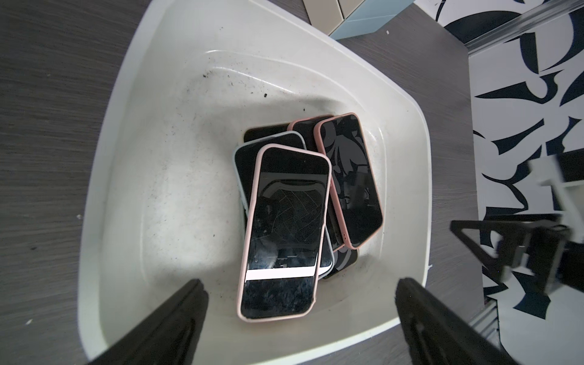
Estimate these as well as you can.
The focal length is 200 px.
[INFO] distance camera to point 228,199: 8.7 inches
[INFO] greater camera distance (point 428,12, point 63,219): point 428,12
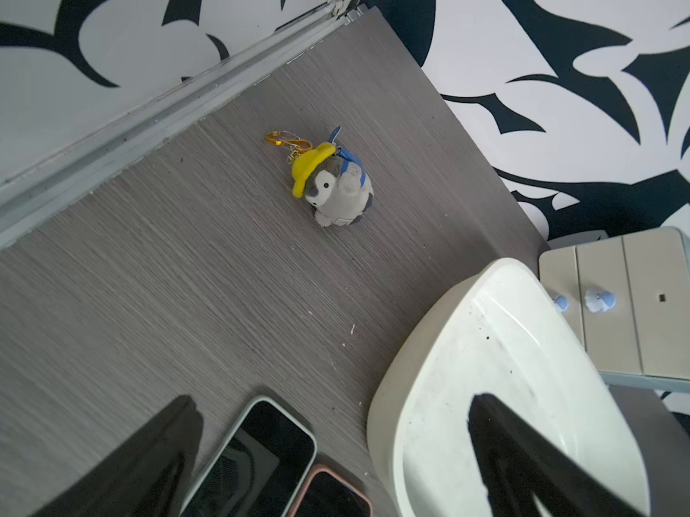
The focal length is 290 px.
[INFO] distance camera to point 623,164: 17.5 inches
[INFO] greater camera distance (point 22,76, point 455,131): point 455,131
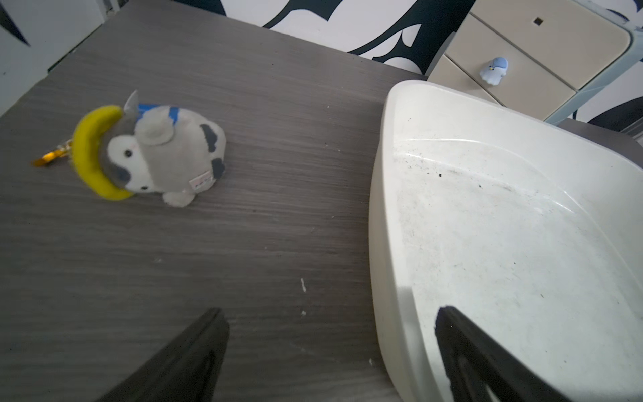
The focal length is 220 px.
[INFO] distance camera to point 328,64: 14.9 inches
